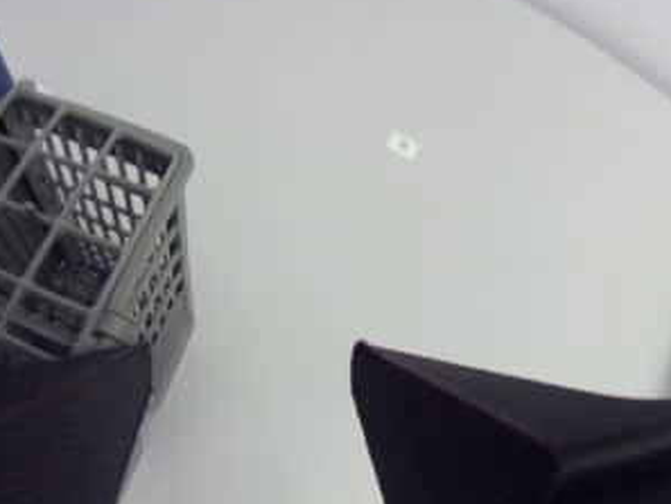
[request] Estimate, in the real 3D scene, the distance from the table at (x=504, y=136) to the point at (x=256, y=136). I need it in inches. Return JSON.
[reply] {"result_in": 6.6}
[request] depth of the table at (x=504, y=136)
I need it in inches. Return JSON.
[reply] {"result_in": 13.0}
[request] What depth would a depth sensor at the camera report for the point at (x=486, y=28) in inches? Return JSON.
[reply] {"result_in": 15.6}
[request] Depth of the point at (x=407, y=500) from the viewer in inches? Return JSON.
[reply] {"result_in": 3.6}
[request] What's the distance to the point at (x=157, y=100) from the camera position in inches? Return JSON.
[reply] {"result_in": 11.4}
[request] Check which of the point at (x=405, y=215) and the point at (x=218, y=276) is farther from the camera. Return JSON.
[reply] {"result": "point at (x=405, y=215)"}
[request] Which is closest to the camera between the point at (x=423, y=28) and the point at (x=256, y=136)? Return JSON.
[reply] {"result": "point at (x=256, y=136)"}
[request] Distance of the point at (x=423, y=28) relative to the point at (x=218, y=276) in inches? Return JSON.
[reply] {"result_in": 10.4}
